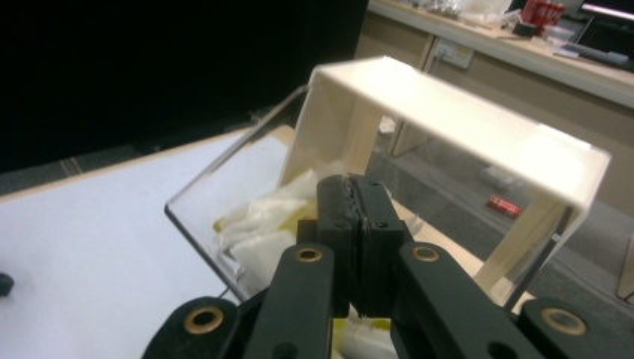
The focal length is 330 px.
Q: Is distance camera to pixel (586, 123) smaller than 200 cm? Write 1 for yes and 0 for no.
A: 1
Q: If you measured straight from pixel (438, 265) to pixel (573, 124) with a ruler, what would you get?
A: Approximately 147.6 cm.
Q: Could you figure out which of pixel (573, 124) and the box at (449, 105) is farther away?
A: Pixel (573, 124).
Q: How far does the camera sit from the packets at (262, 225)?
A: Approximately 14.7 cm.
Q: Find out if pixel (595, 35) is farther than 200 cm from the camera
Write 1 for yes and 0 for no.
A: 1
